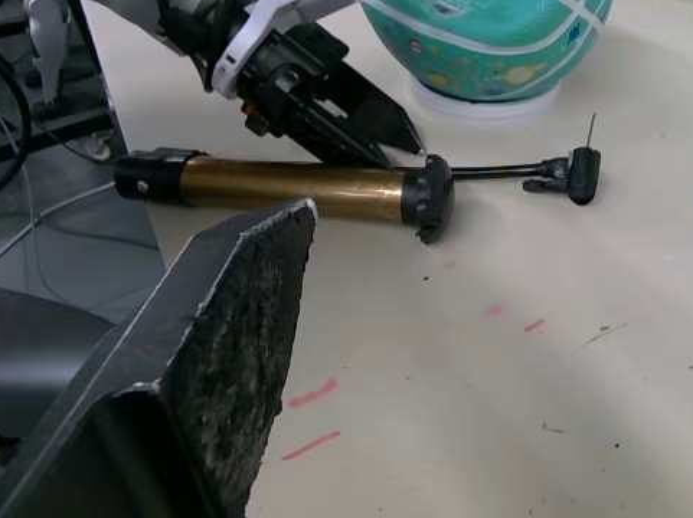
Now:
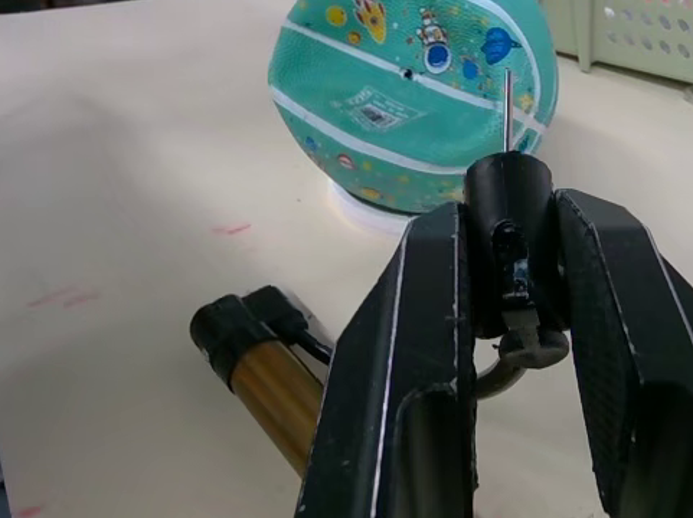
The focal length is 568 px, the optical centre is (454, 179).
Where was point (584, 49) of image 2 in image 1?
out of view
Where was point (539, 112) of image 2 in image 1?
[590, 2]
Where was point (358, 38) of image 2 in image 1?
out of view
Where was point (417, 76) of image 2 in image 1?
out of view
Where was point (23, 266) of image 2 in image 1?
[162, 132]
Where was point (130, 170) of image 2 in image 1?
hidden
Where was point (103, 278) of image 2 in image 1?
[221, 142]
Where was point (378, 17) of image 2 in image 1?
out of view
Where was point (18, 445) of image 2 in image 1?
[164, 243]
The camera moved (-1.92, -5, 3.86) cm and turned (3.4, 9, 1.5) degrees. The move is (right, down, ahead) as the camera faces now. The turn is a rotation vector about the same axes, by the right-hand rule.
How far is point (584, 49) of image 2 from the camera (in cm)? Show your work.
Match in image 1: out of view, so can't triangulate
Estimated depth ~ 57.5 cm
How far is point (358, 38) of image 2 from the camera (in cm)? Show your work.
Match in image 1: out of view, so can't triangulate
Estimated depth ~ 30.2 cm
